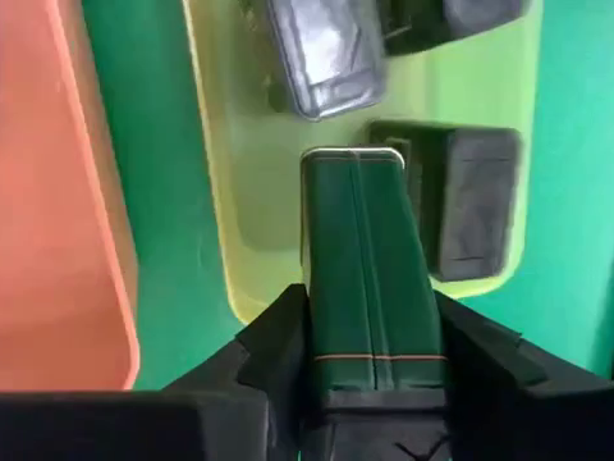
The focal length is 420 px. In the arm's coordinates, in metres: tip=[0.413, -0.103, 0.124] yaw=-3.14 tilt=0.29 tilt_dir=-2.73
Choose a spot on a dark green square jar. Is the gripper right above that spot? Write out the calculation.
Dark green square jar: at (356, 243)
Where the gripper would land: (287, 215)
Gap right in the image ≈ -0.006 m (as if seen from straight overhead; perspective puts the point's pixel right of the landing spot)
Gap up in the image ≈ 0.019 m (as if seen from straight overhead; perspective puts the point's pixel below the landing spot)
Image right, in the arm's axes = (cos(yaw), sin(yaw)) = (cos(-3.14), sin(-3.14)) = (-1.000, -0.002)
Image up, in the arm's axes = (-sin(yaw), cos(yaw)) = (0.002, -1.000)
Move = gap right × image right + gap up × image up = -0.006 × (-1.000, -0.002) + 0.019 × (0.002, -1.000) = (0.006, -0.019) m
New position = tip + move = (0.413, -0.103) + (0.006, -0.019) = (0.419, -0.122) m
Distance to move = √(0.006² + (-0.019)²) = 0.01992 m
Lined up (within 0.02 m)? 0.01992 < 0.02, so yes
